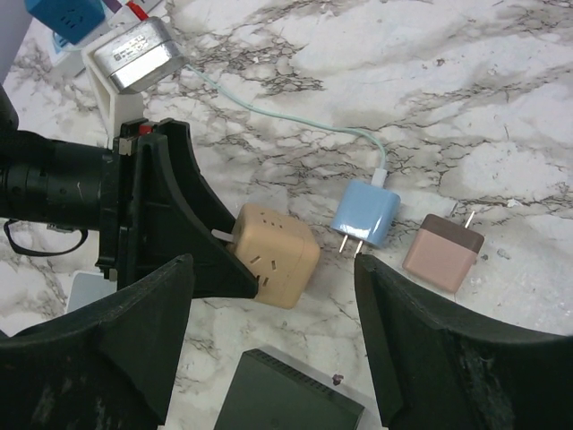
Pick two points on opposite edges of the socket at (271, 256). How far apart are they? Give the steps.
Physical size ~ 6.6 cm
Opposite edges: (256, 299), (286, 215)
Apparent size = sqrt((286 - 256)**2 + (299 - 215)**2) = 89 px
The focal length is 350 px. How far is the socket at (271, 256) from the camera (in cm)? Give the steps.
Depth = focal length * physical size / apparent size = 350 * 6.6 / 89 = 26.0 cm
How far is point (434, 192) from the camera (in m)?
0.276
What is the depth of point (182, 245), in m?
0.215
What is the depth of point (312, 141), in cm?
32.7
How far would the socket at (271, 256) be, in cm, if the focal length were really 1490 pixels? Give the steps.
Depth = focal length * physical size / apparent size = 1490 * 6.6 / 89 = 110.5 cm
